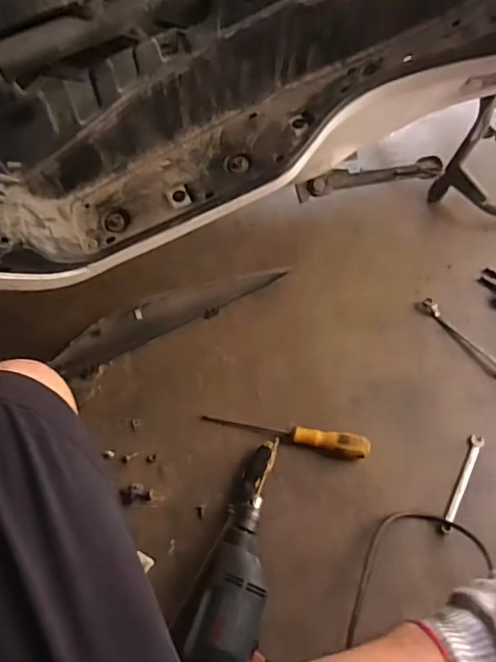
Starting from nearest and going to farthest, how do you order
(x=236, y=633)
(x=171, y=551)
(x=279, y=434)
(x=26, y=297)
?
(x=236, y=633)
(x=171, y=551)
(x=279, y=434)
(x=26, y=297)

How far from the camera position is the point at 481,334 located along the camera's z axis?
89.0 centimetres

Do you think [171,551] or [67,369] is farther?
[67,369]

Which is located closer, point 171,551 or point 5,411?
point 5,411

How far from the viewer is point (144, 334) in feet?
2.729

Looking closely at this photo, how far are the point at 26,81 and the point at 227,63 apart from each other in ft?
0.720

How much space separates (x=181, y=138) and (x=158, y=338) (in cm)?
34.7

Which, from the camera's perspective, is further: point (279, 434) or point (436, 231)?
point (436, 231)

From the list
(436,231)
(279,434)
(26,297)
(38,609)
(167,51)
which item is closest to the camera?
(38,609)

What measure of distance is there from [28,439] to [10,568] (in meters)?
0.078

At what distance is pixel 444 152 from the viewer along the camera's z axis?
1.073m

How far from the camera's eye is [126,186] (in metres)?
0.622

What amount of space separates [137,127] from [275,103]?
7.09 inches

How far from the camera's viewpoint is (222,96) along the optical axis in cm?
63.7

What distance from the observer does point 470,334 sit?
35.03 inches

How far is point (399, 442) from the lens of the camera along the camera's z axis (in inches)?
31.50

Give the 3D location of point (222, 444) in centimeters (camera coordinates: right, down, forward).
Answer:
(-3.7, 16.7, 77.6)

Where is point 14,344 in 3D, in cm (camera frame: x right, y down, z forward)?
(-39.7, 2.3, 89.6)

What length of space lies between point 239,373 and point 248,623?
349mm

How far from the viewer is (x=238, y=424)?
793mm

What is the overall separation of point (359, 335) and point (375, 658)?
1.809 feet

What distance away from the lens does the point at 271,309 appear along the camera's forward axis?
90.1cm

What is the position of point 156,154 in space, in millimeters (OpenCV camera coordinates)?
(-112, -216, 640)
